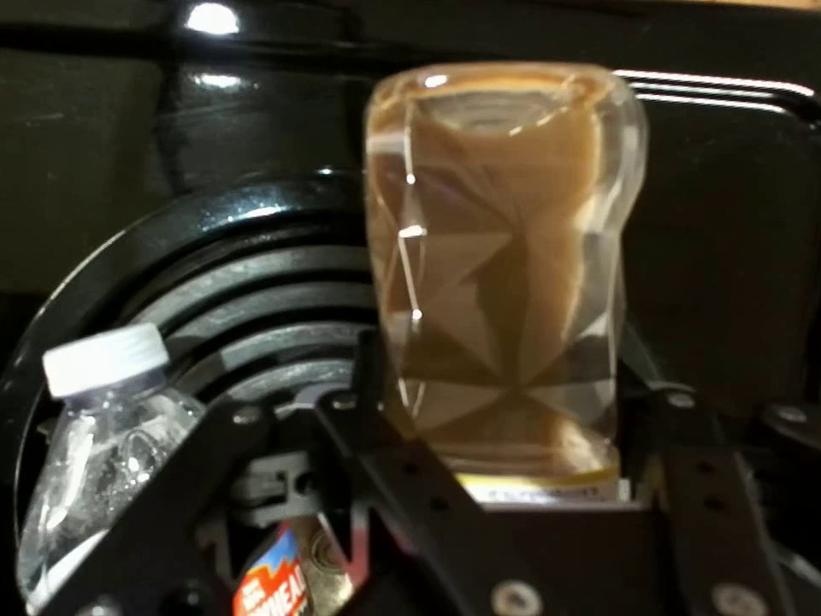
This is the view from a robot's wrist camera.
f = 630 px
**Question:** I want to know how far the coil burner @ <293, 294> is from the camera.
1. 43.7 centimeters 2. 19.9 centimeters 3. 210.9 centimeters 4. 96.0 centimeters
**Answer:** 2. 19.9 centimeters

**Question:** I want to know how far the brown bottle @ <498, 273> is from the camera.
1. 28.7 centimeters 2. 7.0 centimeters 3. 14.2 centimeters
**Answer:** 3. 14.2 centimeters

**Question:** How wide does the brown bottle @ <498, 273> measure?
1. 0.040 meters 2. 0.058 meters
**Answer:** 2. 0.058 meters

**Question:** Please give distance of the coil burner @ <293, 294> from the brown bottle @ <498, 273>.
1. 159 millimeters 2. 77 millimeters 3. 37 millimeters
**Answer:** 2. 77 millimeters

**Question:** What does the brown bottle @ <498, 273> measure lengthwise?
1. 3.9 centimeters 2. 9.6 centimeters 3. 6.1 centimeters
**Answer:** 2. 9.6 centimeters

